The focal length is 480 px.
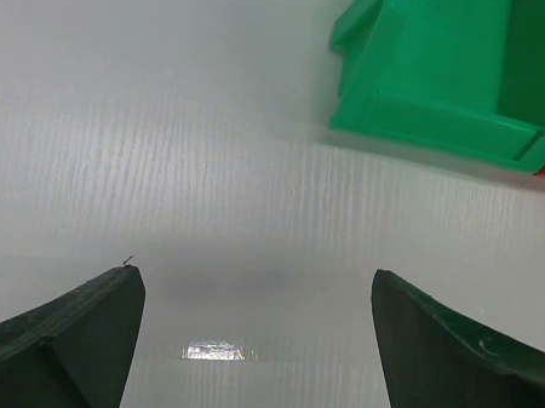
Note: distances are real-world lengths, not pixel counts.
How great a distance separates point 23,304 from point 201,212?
0.317ft

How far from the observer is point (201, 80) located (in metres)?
0.25

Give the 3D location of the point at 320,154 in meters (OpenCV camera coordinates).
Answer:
(0.026, -0.027, 0.261)

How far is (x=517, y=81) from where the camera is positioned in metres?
0.27

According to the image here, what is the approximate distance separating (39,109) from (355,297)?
19.0cm

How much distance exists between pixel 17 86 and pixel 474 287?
27.0 centimetres

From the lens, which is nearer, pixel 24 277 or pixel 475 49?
pixel 24 277

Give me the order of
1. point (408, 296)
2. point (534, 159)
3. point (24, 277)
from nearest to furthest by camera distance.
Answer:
1. point (408, 296)
2. point (24, 277)
3. point (534, 159)

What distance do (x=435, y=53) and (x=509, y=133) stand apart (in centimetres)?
6.9

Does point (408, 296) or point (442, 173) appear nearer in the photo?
point (408, 296)

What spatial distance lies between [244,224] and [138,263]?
0.06 m

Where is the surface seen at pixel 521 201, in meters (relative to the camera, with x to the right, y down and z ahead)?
(0.151, -0.002, 0.289)

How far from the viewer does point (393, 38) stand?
195 millimetres

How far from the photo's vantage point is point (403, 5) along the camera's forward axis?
0.614 ft

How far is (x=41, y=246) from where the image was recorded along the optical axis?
8.99 inches

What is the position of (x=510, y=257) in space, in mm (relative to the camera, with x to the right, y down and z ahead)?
(144, 32, 287)

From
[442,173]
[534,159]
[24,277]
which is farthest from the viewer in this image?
[442,173]

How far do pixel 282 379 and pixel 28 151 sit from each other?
0.17 m

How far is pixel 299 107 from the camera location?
0.26 m

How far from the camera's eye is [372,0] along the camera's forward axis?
7.88 inches

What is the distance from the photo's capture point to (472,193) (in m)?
0.28

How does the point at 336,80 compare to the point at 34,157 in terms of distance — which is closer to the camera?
the point at 34,157

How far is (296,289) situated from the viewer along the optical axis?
0.840ft
